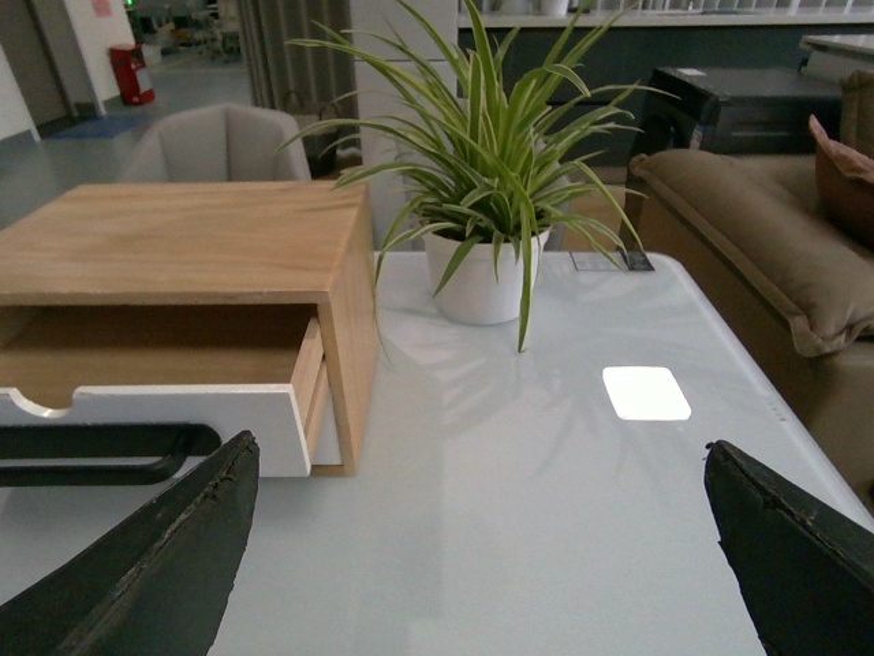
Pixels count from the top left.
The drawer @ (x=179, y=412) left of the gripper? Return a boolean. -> True
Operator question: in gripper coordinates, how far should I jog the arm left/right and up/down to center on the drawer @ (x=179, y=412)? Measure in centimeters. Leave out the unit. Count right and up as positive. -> (-17.4, -14.8)
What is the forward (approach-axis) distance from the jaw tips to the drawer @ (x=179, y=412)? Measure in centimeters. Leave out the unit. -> 20.0
